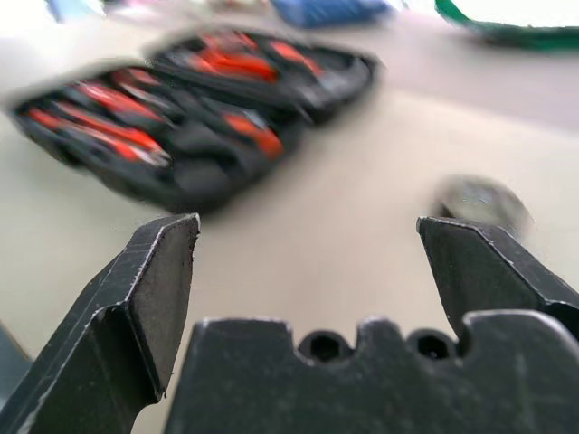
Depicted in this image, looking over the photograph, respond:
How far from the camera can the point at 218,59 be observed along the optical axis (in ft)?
1.268

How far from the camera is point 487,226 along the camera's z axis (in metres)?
0.079

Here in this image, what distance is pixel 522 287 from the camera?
6.3 cm

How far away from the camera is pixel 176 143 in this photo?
0.268 meters

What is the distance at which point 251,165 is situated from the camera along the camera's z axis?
241 millimetres

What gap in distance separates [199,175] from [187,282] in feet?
0.535

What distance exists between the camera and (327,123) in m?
0.325

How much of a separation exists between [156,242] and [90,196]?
0.714ft

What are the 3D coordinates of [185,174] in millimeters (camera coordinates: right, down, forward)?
(-69, -28, 247)

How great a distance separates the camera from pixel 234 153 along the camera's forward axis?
25.3cm

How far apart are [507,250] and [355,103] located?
31.5 centimetres

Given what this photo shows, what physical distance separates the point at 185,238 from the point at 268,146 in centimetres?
18.4

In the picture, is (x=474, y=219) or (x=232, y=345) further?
(x=474, y=219)

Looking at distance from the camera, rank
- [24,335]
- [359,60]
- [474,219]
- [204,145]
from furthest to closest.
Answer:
[359,60]
[204,145]
[474,219]
[24,335]

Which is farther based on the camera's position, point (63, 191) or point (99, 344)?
point (63, 191)

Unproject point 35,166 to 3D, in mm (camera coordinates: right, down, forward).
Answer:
(-202, -39, 286)

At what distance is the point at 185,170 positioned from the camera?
25.1 cm
